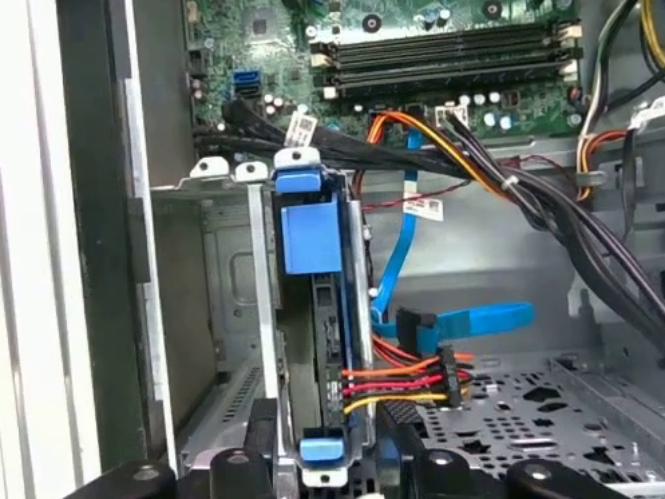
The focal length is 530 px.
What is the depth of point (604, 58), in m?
0.32
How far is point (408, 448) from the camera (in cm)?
12.1
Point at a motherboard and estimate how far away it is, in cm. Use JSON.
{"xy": [341, 6], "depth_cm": 33.9}
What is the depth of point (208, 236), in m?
0.36
